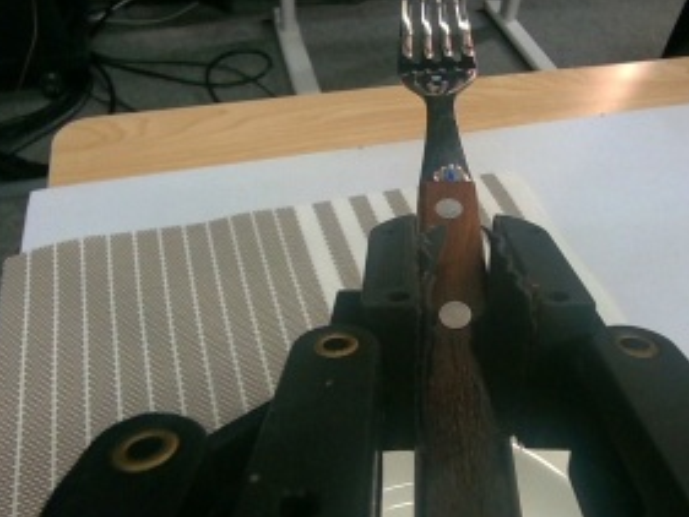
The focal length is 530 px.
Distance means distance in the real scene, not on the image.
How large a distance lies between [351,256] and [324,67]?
133.9 centimetres

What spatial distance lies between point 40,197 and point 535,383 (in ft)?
1.06

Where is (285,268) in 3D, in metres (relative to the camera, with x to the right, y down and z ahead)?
(-0.031, 0.005, 0.294)

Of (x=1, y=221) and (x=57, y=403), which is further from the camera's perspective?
(x=1, y=221)

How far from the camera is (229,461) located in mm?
66

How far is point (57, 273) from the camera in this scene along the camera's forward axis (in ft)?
0.95

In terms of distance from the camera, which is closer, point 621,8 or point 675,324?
point 675,324

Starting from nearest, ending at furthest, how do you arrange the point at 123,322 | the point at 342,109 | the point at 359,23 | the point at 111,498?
the point at 111,498, the point at 123,322, the point at 342,109, the point at 359,23

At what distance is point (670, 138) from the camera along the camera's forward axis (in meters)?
0.38

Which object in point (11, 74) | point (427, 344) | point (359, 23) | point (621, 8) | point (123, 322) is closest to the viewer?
point (427, 344)

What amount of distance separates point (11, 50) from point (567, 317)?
1451mm

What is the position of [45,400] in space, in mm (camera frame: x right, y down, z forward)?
(-128, 61, 247)

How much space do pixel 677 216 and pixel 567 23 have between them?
5.605 feet

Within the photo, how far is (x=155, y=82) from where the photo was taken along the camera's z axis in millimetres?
1464

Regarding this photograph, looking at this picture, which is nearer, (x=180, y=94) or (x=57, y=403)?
(x=57, y=403)

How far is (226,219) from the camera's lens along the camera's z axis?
315mm

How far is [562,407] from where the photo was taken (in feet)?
0.25

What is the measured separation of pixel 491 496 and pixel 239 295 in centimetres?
22.2

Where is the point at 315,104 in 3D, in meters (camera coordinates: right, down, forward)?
(-0.022, -0.123, 0.426)

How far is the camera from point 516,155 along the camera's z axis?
361mm

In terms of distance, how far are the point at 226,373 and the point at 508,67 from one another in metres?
1.57

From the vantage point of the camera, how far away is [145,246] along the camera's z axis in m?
0.30

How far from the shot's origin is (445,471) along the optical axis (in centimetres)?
7.6
